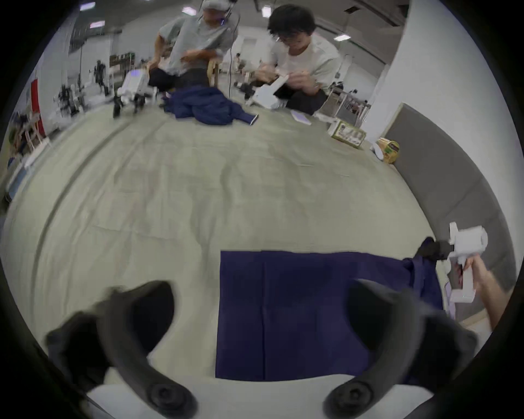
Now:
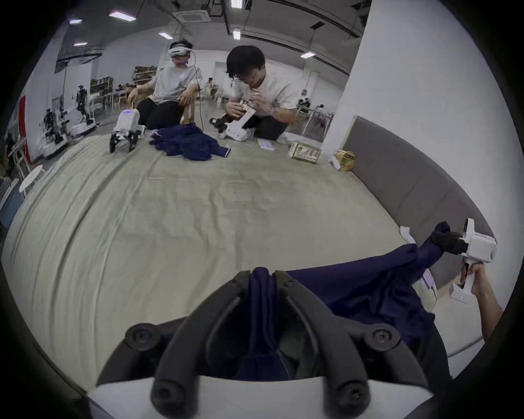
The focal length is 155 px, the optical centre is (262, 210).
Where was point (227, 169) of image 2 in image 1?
[251, 139]
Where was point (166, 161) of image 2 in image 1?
[173, 125]
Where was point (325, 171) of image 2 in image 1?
[369, 159]
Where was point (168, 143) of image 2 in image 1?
[179, 105]
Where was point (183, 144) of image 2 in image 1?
[197, 106]
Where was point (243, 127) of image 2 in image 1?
[275, 94]
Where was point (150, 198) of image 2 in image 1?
[139, 173]
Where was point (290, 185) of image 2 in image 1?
[334, 170]
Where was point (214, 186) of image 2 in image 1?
[231, 159]
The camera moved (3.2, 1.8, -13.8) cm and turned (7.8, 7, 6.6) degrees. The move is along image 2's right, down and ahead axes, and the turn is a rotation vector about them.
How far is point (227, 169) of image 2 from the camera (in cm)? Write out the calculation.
In image 1: (251, 139)
Lens distortion: small
Without the rotation = (251, 139) rotated by (-7.8, -7, -6.6) degrees = (226, 165)
Shift in y = 165 - 169 = -4 px, too small to triangulate
Depth: about 52.4 cm
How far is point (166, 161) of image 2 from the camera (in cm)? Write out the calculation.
In image 1: (173, 125)
Lens distortion: too large to triangulate
Depth: about 47.7 cm
